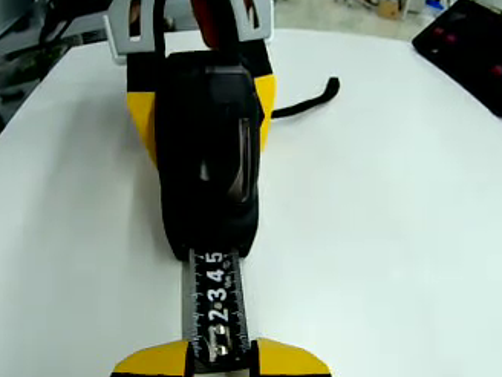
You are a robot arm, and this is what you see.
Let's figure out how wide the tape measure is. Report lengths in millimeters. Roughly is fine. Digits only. 24
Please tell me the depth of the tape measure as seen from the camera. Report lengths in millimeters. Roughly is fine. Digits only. 117
